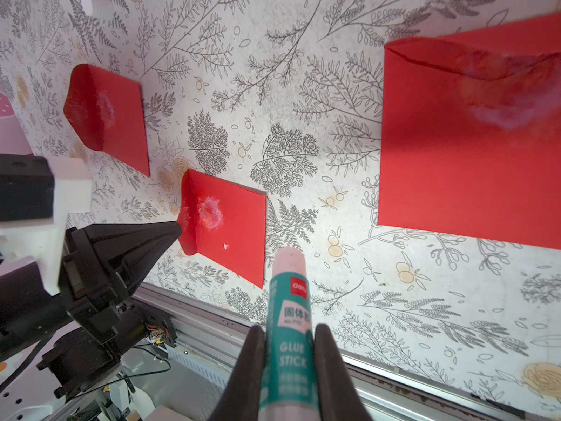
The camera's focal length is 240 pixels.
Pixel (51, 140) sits 465 millimeters from the camera.
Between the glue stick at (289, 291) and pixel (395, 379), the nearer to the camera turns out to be the glue stick at (289, 291).
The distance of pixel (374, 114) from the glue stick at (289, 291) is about 126 millimeters.
